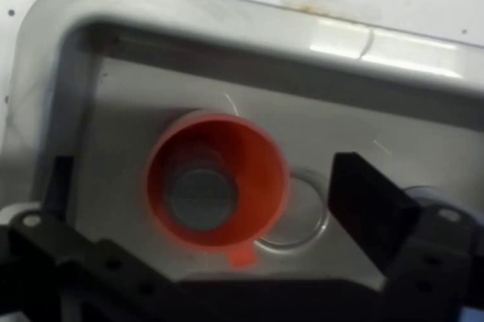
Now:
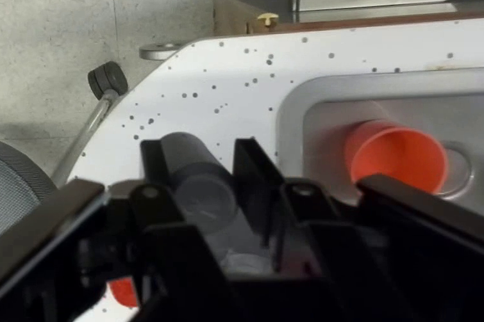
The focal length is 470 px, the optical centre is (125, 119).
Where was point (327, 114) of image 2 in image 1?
[140, 79]
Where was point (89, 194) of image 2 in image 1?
on the gripper
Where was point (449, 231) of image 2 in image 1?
on the gripper
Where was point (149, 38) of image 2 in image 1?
hidden
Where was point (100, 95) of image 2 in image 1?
out of view
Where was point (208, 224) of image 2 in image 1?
moved
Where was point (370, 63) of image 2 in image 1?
out of view
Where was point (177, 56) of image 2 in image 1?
out of view
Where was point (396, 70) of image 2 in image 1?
out of view
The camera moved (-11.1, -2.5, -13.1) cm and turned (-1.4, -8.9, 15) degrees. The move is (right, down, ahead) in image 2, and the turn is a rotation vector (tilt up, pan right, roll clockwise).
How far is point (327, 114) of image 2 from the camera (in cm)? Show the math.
Match in image 1: (140, 79)
Lens distortion: small
Without the rotation = (140, 79) rotated by (1.4, 8.9, -15) degrees = (201, 55)
Disparity in x = 201 - 327 = -126 px
Pixels from centre = 201 - 125 = 76 px
Depth = (focal length × move right - pixels from centre × move ahead) / disparity = (470 × (-11.1) - 76 × (-13.1)) / (-126) = (-5217 - (-995.6)) / (-126) = -4221.4 / (-126) = 33.5 cm
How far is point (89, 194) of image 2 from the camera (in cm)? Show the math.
Match in image 1: it moves with the camera, so can't triangulate
Depth by eye ≈ 12.1 cm
